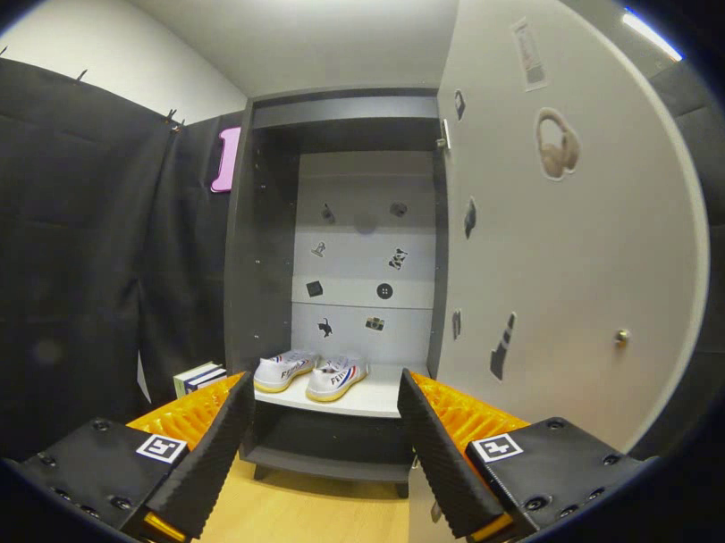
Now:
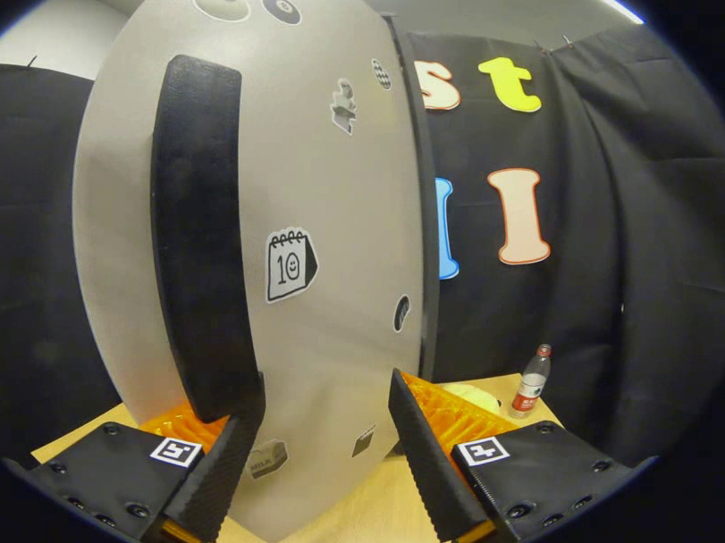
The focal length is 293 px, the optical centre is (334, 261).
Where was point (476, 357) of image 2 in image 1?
hidden
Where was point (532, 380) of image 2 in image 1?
hidden
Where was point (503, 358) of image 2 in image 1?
hidden
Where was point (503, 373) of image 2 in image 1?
hidden
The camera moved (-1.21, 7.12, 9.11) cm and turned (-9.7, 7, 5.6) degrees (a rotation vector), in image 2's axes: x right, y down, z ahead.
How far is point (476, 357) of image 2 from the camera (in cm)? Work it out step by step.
Match in image 1: hidden, so can't triangulate
Depth by eye: about 74.1 cm
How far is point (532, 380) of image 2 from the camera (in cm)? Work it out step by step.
Match in image 1: hidden, so can't triangulate
Depth by eye: about 47.2 cm
